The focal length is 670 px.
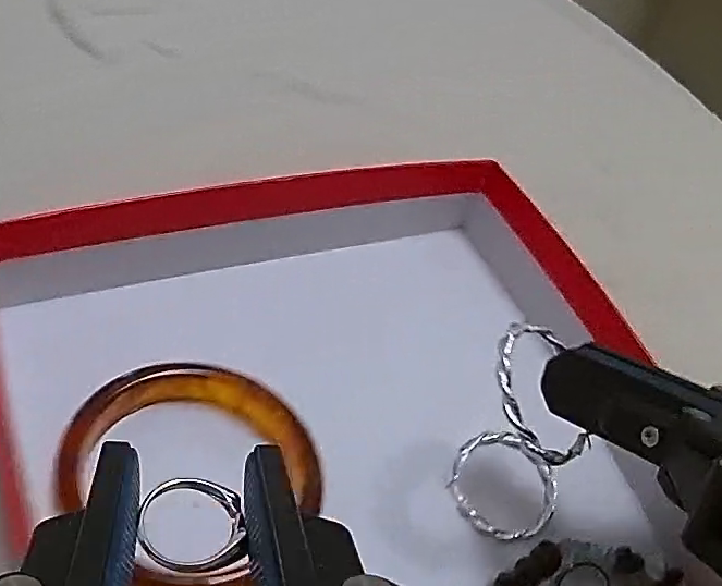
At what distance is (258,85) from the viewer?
13.79 inches

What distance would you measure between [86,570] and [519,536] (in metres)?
0.163

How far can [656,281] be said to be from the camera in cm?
34.2

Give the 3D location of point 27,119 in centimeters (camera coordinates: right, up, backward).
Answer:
(-15.2, 8.3, -27.8)

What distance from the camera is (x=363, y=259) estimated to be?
26.9cm

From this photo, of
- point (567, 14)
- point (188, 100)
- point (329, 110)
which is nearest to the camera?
point (188, 100)

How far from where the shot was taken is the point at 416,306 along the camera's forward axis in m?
0.262

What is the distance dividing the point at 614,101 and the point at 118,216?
0.431 meters

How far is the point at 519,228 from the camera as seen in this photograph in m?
0.270

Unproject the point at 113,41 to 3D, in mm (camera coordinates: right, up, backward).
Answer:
(-134, 144, -343)

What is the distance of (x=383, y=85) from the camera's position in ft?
1.282

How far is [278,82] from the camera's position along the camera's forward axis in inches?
14.07

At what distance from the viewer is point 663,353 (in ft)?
0.998

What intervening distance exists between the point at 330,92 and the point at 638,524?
27.0cm

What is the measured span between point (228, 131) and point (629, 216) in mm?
238

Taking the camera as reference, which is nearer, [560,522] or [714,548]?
[714,548]

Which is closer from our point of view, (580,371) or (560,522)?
(580,371)
